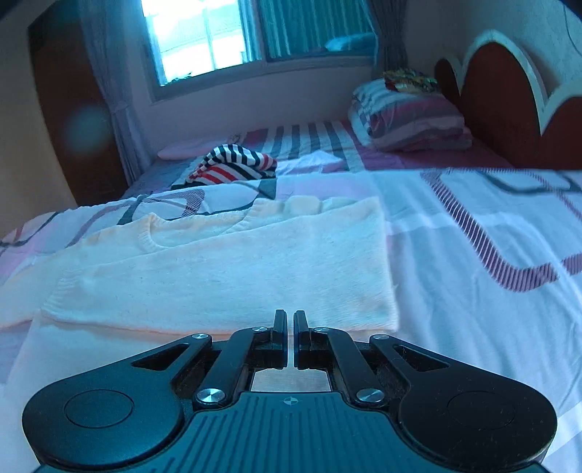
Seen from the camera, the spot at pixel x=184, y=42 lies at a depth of 141 centimetres.
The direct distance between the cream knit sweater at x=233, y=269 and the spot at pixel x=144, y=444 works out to 20 centimetres.
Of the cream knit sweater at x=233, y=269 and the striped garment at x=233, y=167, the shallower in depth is the cream knit sweater.
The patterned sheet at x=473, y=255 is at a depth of 21 centimetres.
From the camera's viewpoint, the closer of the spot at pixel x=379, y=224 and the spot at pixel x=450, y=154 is the spot at pixel x=379, y=224.
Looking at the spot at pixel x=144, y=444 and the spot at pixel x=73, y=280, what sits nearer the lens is the spot at pixel x=144, y=444.
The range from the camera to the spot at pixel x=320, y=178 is 35 centimetres.
